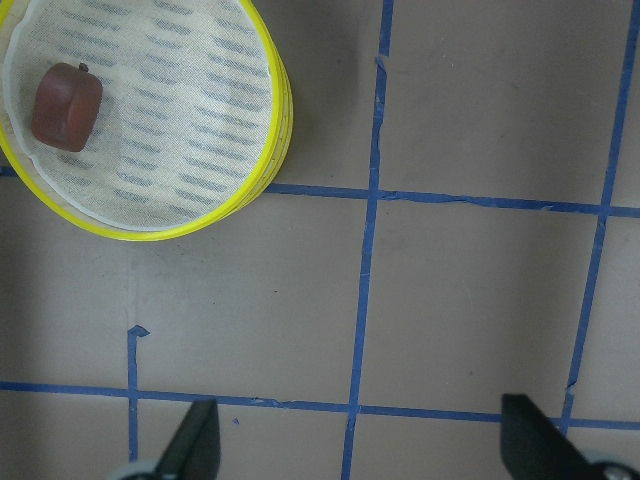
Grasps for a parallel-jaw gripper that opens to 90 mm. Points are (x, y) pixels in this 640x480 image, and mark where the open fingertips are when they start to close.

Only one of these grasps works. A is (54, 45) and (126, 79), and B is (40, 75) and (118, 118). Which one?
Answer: B

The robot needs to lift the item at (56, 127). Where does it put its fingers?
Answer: [[28, 91], [121, 134]]

